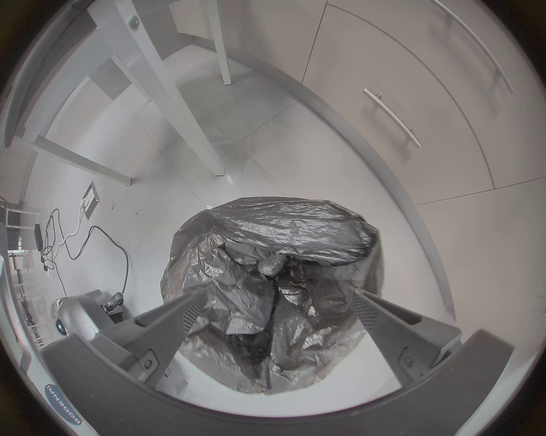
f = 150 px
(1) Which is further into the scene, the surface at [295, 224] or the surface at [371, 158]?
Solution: surface at [371, 158]
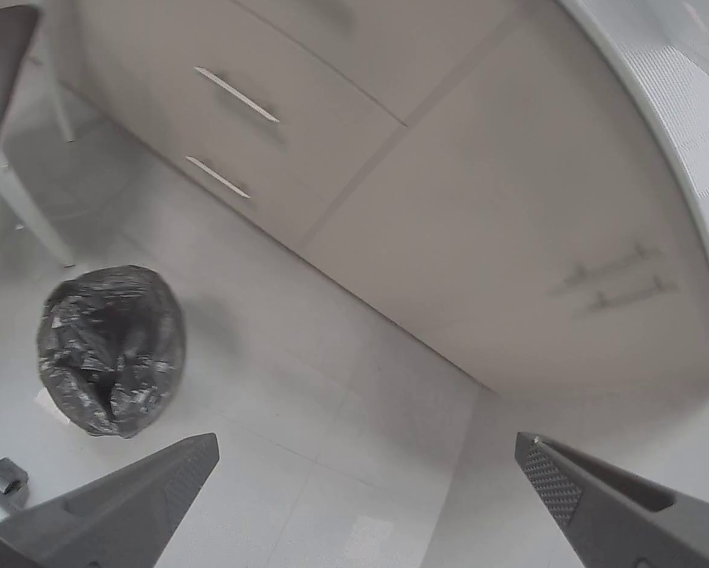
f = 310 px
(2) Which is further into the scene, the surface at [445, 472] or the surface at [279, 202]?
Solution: surface at [445, 472]
